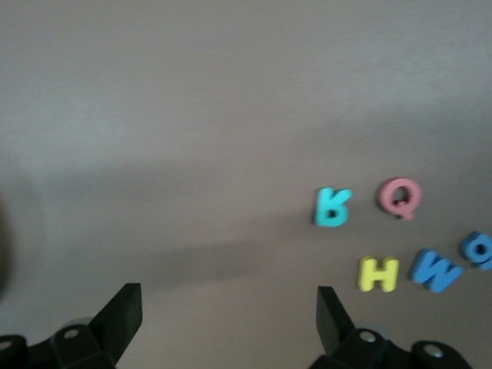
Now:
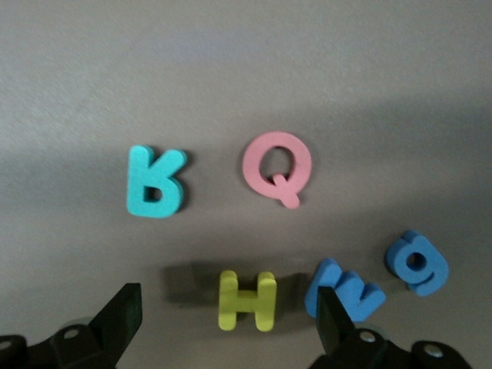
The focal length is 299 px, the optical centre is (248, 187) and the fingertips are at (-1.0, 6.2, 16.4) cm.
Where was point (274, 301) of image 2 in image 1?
[396, 273]
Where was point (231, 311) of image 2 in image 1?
[369, 280]
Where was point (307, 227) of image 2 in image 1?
[415, 230]
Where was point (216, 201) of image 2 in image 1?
[363, 216]
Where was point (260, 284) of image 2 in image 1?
[387, 263]
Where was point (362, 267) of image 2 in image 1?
[447, 253]
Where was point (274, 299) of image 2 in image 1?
[396, 272]
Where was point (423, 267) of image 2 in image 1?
[484, 252]
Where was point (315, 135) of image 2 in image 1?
[423, 179]
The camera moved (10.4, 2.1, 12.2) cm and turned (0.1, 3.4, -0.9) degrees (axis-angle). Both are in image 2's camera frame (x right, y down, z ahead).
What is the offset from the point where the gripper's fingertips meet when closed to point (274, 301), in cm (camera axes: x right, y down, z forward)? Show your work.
In image 1: (396, 273)
Lens distortion: small
Corrected for the turn = (396, 273) rotated by (-0.1, -3.4, 0.9) degrees = (373, 273)
Parallax in x = 373 - 274 = 99 px
Pixels from centre = 373 - 248 = 125 px
Depth = (focal length × move right - pixels from centre × move ahead) / parallax = (299 × 10.4 - 125 × 12.2) / 99 = (3109.6 - 1525) / 99 = 1584.6 / 99 = 16.0 cm
Right of the camera = (x - centre x) × depth / focal length = (274 - 248) × 16.0 / 299 = 1.4 cm
Down from the camera = (y - centre y) × depth / focal length = (301 - 187) × 16.0 / 299 = 6.1 cm
Offset = (right, down, depth) - fingertips = (1.4, 6.1, 16.0) - (-1.0, 6.2, 16.4) = (2.4, -0.1, -0.4) cm
Between the fingers? maybe
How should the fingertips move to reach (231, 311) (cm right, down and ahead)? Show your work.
In image 1: (369, 280)
Lens distortion: small
Corrected for the turn = (369, 280) rotated by (-0.1, -3.4, 0.9) degrees = (347, 280)
Parallax in x = 347 - 231 = 116 px
Pixels from centre = 347 - 248 = 99 px
Depth = (focal length × move right - pixels from centre × move ahead) / parallax = (299 × 10.4 - 99 × 12.2) / 116 = (3109.6 - 1207.8) / 116 = 1901.8 / 116 = 16.4 cm
Right of the camera = (x - centre x) × depth / focal length = (231 - 248) × 16.4 / 299 = -0.9 cm
Down from the camera = (y - centre y) × depth / focal length = (311 - 187) × 16.4 / 299 = 6.8 cm
Offset = (right, down, depth) - fingertips = (-0.9, 6.8, 16.4) - (-1.0, 6.2, 16.4) = (0.1, 0.6, 0.0) cm
Between the fingers? yes
